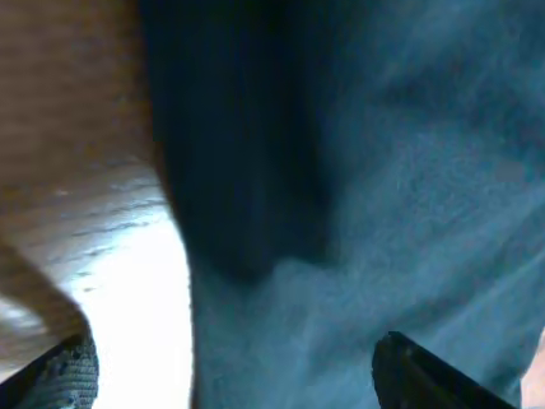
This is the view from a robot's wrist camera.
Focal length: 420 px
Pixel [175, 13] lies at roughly seven centimetres from the camera.
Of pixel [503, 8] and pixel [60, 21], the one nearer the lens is pixel [60, 21].
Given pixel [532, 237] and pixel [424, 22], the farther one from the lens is pixel [532, 237].
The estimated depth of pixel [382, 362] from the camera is nine centimetres.
